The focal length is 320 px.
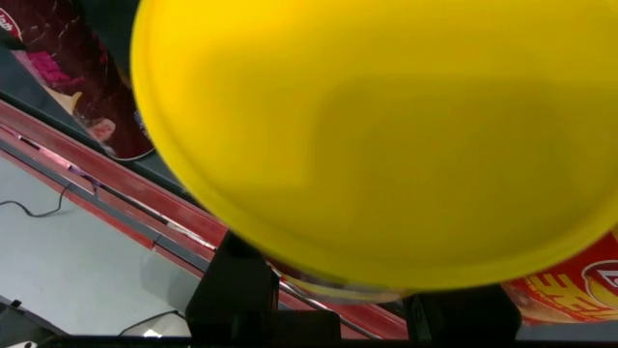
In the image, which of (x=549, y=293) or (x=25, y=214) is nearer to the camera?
(x=549, y=293)

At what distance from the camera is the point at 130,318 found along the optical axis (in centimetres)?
113.5

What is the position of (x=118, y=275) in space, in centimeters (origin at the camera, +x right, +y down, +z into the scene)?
(-71.2, 37.3, 119.4)

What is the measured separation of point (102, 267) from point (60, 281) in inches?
6.28

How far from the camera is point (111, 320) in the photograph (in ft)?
3.730

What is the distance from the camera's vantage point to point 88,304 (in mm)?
1160

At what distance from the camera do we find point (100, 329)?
1.130 meters

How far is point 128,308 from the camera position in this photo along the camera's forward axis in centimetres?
114.8

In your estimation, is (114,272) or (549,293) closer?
(549,293)

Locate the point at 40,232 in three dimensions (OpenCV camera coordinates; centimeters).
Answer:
(-107.3, 22.7, 127.5)

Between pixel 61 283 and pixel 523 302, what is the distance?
58.70 inches

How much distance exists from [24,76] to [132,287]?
98.2 centimetres

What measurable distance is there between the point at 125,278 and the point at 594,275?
53.76 inches

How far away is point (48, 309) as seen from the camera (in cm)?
116.2

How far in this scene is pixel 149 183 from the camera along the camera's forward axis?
1.086 ft

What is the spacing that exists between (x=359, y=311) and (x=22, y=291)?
1.464 meters

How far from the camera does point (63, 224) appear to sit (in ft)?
4.208

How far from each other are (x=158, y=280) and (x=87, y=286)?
0.890 ft

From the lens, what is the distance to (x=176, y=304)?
1.144m

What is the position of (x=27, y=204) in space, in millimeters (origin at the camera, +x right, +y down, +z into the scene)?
(-1156, 117, 1312)
